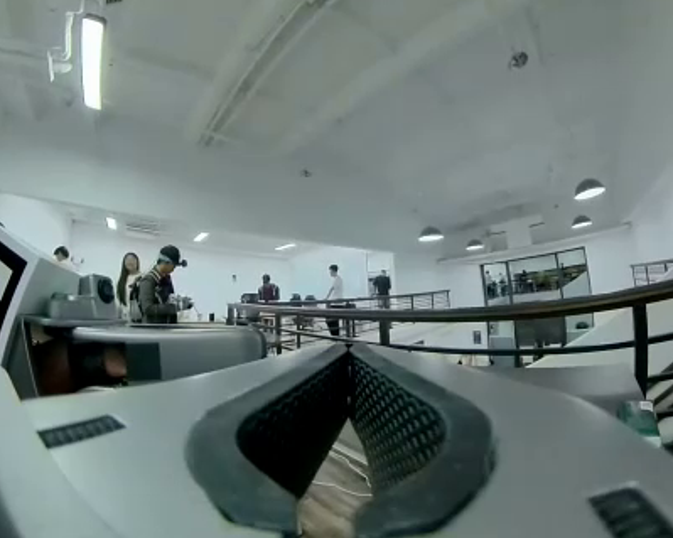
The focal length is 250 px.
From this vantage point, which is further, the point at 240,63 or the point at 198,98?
the point at 198,98

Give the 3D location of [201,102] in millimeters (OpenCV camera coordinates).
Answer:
(-1786, -2082, 2645)

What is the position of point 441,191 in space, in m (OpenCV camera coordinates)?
(2.632, -1.899, 5.884)

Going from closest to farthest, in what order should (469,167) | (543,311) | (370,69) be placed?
1. (543,311)
2. (370,69)
3. (469,167)

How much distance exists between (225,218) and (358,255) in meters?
3.573

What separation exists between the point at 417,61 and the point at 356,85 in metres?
0.859

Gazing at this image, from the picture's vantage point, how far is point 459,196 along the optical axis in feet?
19.846

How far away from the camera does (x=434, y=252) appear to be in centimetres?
689.4

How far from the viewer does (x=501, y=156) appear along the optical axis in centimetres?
428.7

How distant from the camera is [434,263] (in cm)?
704.8

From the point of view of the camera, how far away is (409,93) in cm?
284.5

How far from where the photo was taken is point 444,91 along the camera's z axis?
9.088 feet

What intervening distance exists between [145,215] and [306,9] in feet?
11.426

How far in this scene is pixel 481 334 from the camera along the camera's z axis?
24.424ft

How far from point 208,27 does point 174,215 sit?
2717 mm

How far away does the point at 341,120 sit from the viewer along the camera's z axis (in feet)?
11.274

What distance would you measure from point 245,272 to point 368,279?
306.4 cm

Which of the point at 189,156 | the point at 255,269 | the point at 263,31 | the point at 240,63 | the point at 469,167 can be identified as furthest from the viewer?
the point at 255,269

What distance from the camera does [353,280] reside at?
6636mm

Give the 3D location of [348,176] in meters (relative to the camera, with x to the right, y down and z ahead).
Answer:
(0.243, -1.967, 5.168)

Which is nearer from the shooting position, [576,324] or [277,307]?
[277,307]

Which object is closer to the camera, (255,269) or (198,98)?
(198,98)

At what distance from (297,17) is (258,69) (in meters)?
0.769
